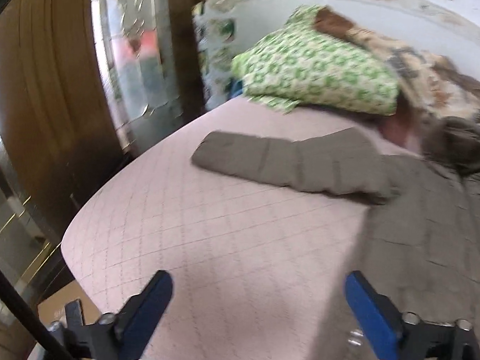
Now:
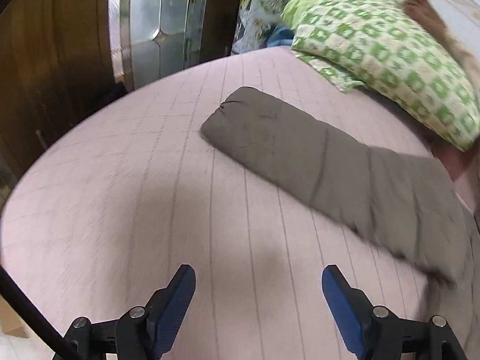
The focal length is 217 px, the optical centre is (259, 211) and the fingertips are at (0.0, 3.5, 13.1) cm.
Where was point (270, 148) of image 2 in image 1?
[231, 159]
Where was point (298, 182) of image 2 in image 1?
[250, 171]
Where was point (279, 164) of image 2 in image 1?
[238, 165]
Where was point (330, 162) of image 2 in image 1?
[268, 156]
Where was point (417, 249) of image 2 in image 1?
[337, 184]
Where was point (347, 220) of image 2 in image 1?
[283, 181]
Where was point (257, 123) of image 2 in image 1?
[222, 149]
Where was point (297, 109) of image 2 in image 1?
[247, 135]
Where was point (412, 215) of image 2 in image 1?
[329, 166]
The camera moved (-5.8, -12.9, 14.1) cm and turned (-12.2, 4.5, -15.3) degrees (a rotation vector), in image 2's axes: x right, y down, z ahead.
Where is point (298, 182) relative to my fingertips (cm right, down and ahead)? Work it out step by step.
In image 1: (250, 171)
Lens distortion: small
With the camera's turn undone = (250, 171) rotated by (12.2, -4.5, 15.3) degrees = (250, 117)
Shift in y = 117 - 182 = -65 px
Pixels from centre = 117 - 211 = -94 px
Depth = (focal length * move down - pixels from centre * move ahead) / shift = (217 * (-12.9) - (-94) * 14.1) / (-65) = (-2799.3 - (-1325.4)) / (-65) = -1473.9 / (-65) = 22.7 cm
Right of the camera = (x - centre x) * depth / focal length = (298 - 259) * 22.7 / 217 = 4.1 cm
Down from the camera = (y - centre y) * depth / focal length = (182 - 211) * 22.7 / 217 = -3.0 cm
Offset = (right, down, depth) - fingertips = (4.1, -3.0, 22.7) - (0.0, 3.5, 13.1) = (4.1, -6.5, 9.6) cm
Between the fingers? no
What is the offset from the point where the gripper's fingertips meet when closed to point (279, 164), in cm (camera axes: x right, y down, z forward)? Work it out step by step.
In image 1: (238, 165)
Lens distortion: small
With the camera's turn undone = (238, 165) rotated by (12.2, -4.5, 15.3) degrees = (239, 107)
Shift in y = 107 - 164 = -57 px
Pixels from centre = 107 - 211 = -104 px
Depth = (focal length * move down - pixels from centre * move ahead) / shift = (217 * (-12.9) - (-104) * 14.1) / (-57) = (-2799.3 - (-1466.4)) / (-57) = -1332.9 / (-57) = 23.4 cm
Right of the camera = (x - centre x) * depth / focal length = (279 - 259) * 23.4 / 217 = 2.2 cm
Down from the camera = (y - centre y) * depth / focal length = (164 - 211) * 23.4 / 217 = -5.1 cm
Offset = (right, down, depth) - fingertips = (2.2, -5.1, 23.4) - (0.0, 3.5, 13.1) = (2.2, -8.6, 10.3) cm
Between the fingers? no
